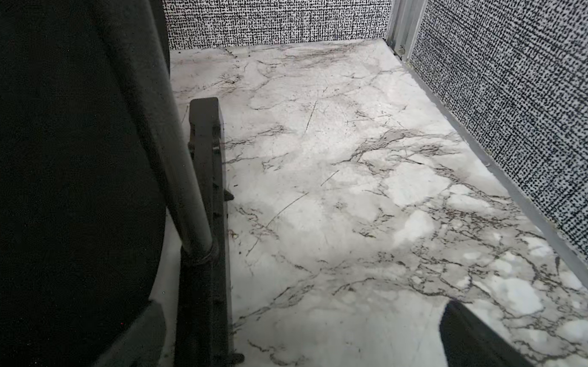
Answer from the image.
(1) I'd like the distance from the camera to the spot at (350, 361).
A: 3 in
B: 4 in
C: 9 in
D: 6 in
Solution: D: 6 in
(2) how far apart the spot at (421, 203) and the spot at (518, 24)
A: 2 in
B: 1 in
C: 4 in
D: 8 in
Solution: D: 8 in
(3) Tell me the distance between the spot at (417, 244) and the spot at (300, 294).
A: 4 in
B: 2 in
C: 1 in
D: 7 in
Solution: A: 4 in
